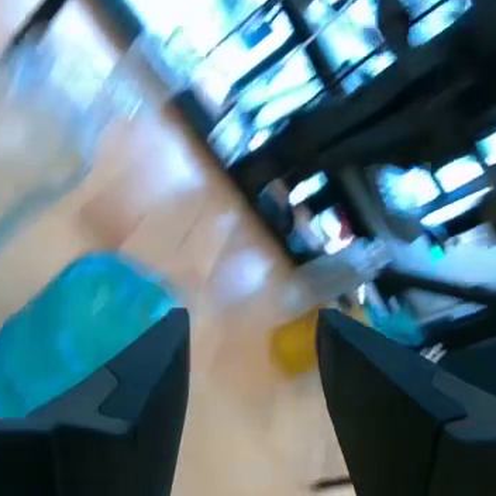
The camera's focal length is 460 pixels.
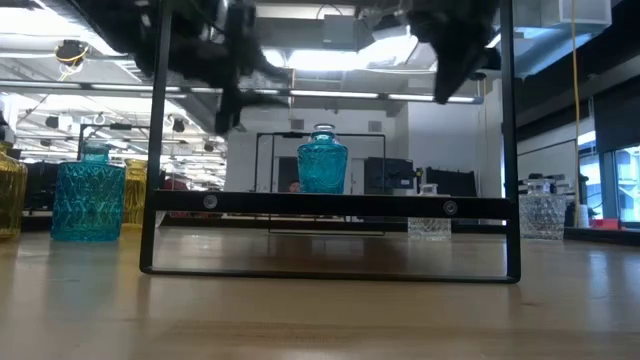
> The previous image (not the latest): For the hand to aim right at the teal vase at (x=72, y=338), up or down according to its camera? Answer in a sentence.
In the camera picture, the jaws need to travel toward the teal vase at (x=72, y=338) by going down.
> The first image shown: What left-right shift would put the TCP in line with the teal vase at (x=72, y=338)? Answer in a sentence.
With respect to the gripper tips, the lateral displacement of the teal vase at (x=72, y=338) is 6.5 cm to the left.
